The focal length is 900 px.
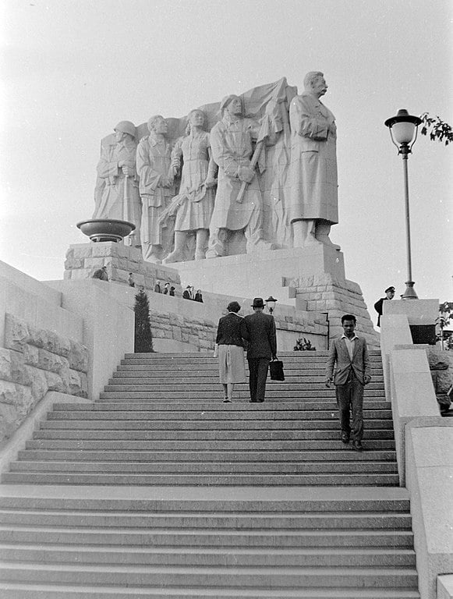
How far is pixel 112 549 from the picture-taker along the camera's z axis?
6312 millimetres

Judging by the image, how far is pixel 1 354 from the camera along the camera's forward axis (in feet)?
27.6

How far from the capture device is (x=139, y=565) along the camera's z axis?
6172 millimetres

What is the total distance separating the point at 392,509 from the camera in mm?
6684

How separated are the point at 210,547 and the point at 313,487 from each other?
54.0 inches

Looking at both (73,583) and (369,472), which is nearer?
(73,583)

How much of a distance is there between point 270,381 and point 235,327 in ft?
4.89

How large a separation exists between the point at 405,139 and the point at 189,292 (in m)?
10.4

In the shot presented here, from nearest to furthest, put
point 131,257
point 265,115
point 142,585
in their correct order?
1. point 142,585
2. point 131,257
3. point 265,115

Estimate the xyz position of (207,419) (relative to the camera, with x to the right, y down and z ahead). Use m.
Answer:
(-0.20, 1.24, 9.31)

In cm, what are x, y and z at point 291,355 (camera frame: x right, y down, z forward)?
(93, 79, 1270)

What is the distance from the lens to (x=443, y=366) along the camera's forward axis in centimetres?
984

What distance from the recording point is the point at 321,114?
25.8 m

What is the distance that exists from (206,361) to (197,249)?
1517 centimetres

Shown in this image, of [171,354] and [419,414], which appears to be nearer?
[419,414]

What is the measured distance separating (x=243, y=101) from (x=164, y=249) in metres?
5.41

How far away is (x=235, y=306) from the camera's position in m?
10.0

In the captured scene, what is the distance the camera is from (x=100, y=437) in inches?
352

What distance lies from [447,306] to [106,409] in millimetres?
3960

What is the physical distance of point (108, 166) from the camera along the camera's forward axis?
3045 cm

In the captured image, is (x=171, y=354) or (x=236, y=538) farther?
(x=171, y=354)

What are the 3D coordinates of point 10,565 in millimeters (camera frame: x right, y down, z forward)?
(-1501, 1845, 6246)

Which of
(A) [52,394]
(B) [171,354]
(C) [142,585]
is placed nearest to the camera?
(C) [142,585]
